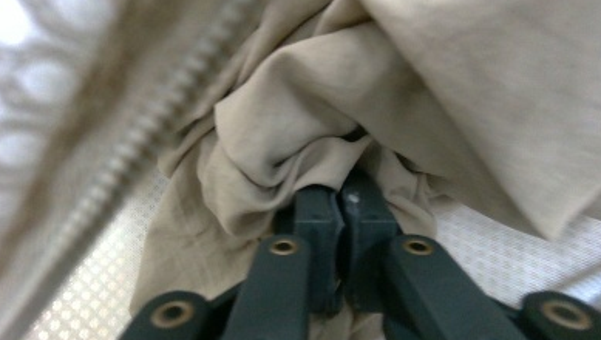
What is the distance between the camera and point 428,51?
62 millimetres

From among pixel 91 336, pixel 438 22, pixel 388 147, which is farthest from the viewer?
pixel 91 336

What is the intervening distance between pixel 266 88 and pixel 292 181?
0.024m

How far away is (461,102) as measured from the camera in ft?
0.213

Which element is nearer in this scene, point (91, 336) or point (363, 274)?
point (363, 274)

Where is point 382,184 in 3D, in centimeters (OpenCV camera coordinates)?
(2.3, 0.4, 9.3)

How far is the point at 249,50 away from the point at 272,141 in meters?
0.027

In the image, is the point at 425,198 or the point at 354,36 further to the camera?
the point at 425,198

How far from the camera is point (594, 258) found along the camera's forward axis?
0.108 meters

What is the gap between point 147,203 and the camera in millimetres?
125

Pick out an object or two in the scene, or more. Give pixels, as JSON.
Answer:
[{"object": "white mesh bag", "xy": [68, 295]}, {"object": "zipper", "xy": [153, 133]}]

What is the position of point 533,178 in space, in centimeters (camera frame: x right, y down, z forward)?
(4.8, 0.2, 6.9)

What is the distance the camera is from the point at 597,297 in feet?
0.287

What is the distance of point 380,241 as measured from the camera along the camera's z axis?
0.074 m

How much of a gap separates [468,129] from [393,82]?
0.019 metres

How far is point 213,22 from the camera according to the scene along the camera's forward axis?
88 millimetres

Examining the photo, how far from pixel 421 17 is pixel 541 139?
0.035m

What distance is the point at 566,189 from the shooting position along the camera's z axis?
0.069 metres
